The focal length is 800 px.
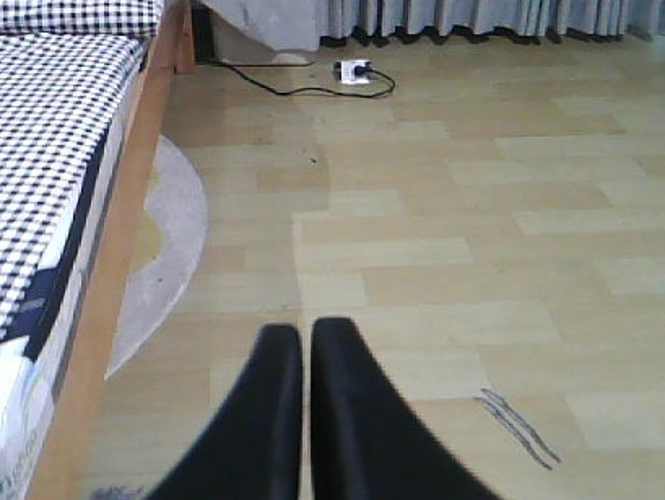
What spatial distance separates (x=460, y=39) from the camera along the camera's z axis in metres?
2.797

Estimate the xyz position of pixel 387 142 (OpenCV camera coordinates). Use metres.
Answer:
(0.150, -0.288, 2.156)

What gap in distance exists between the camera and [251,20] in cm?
237.5

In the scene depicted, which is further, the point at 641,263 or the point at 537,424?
the point at 641,263

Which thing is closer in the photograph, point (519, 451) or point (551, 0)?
point (519, 451)

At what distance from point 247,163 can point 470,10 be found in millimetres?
1142

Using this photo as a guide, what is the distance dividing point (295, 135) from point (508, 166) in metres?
0.569

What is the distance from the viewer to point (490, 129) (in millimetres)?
2240

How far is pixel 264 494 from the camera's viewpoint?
85mm

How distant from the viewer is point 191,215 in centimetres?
180.9

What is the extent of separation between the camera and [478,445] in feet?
4.282

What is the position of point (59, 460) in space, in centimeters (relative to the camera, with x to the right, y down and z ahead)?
(-30.9, 23.6, 93.3)

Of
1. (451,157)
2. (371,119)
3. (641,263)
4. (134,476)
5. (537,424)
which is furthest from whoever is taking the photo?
(371,119)

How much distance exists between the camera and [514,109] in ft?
7.682

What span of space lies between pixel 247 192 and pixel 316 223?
210 mm

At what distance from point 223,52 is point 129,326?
1296mm

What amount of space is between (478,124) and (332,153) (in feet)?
1.479

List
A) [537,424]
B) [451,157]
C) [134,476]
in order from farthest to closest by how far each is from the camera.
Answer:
[451,157] > [537,424] > [134,476]

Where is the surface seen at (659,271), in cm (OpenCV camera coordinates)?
(66.9, 4.1, 170.1)

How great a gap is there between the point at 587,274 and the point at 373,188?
536 mm

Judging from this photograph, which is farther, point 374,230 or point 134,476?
point 374,230

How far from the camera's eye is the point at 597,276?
1684mm

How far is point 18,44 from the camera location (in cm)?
140.6
